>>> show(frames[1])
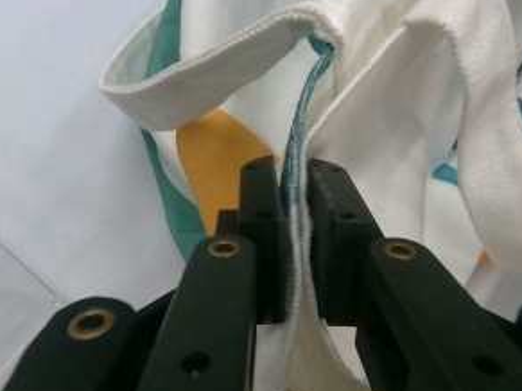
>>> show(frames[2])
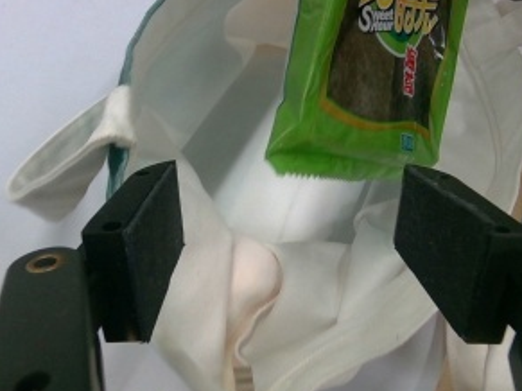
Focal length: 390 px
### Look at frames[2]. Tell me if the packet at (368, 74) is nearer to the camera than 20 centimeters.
Yes.

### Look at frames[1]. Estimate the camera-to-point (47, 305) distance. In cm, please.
19

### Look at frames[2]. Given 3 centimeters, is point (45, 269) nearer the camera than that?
No.

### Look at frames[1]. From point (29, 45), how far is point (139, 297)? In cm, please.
17

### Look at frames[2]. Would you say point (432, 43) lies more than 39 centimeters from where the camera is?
No.

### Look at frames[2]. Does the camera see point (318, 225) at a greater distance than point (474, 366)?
Yes.

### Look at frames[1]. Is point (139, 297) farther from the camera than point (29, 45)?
No.

